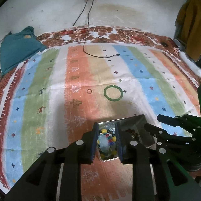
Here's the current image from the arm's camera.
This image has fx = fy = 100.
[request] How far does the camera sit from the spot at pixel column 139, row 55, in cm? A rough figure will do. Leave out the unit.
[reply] 57
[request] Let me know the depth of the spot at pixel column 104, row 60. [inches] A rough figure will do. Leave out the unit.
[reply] 19
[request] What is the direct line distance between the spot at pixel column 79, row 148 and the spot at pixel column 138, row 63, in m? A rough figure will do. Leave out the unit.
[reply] 0.56
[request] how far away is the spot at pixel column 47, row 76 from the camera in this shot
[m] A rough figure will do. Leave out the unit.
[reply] 0.39
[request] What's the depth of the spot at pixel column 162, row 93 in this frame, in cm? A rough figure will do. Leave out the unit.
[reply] 38
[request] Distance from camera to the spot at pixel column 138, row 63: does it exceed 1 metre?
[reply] No.
